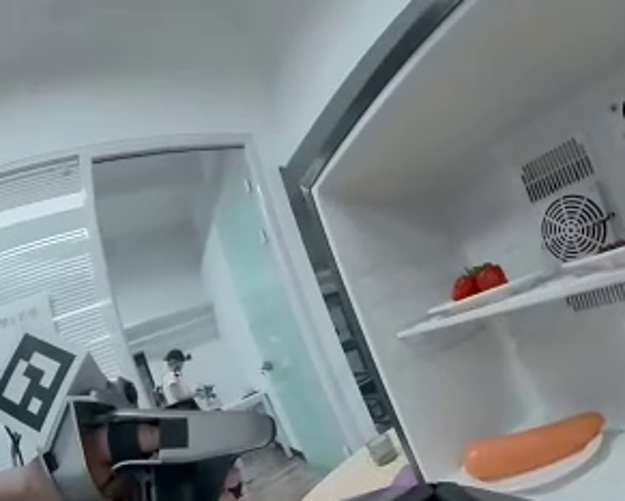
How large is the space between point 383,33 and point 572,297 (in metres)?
1.291

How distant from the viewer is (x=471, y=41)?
0.188m

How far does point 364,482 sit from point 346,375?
4.131ft

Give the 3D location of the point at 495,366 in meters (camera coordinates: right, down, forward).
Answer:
(0.245, 0.156, 0.376)

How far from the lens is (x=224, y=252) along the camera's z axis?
2.681 metres

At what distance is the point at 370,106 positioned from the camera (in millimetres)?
260

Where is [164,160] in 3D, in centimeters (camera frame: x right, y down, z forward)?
(-82.8, -50.7, 191.7)

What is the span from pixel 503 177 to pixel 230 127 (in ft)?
6.321

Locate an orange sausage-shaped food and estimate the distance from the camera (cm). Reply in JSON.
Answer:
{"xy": [535, 448], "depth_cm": 23.9}

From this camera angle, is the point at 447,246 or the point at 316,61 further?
the point at 316,61

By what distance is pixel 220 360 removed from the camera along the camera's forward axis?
10.787ft

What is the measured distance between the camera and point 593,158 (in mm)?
251

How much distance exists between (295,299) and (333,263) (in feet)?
4.727

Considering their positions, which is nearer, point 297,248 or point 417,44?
point 417,44

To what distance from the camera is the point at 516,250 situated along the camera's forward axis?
345 millimetres

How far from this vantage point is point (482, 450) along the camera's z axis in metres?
0.275

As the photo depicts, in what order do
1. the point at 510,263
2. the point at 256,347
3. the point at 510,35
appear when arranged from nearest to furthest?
the point at 510,35 < the point at 510,263 < the point at 256,347

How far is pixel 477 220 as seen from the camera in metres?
0.396
